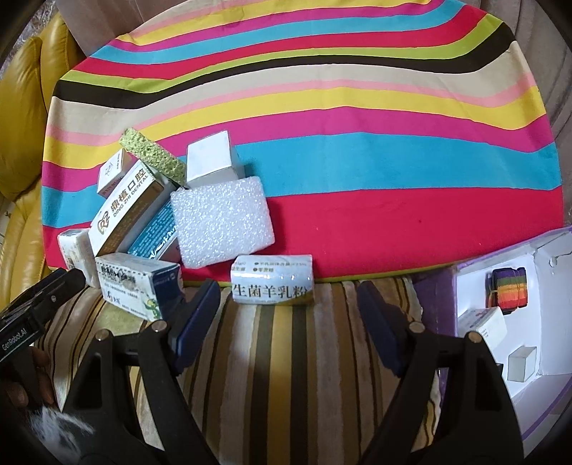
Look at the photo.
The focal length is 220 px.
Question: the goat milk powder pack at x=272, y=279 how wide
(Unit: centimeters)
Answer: ~3.0cm

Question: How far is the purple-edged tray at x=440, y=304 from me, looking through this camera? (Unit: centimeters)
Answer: ~13.5cm

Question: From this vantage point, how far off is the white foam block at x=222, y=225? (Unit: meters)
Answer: ~0.132m

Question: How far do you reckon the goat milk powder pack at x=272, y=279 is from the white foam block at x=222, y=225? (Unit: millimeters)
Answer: ~46mm

